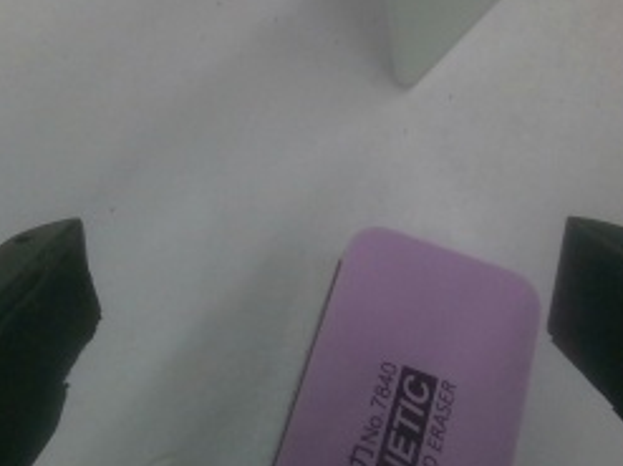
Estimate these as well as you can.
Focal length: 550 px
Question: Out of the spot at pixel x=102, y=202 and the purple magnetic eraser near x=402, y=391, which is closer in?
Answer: the purple magnetic eraser near x=402, y=391

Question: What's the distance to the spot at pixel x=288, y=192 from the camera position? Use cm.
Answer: 17.6cm

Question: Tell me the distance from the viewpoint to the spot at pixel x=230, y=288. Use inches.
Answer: 6.5in

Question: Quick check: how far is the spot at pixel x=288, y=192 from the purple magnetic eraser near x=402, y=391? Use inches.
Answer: 2.8in

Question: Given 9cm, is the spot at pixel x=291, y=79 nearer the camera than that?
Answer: no

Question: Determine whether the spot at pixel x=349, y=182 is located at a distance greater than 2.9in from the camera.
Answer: yes

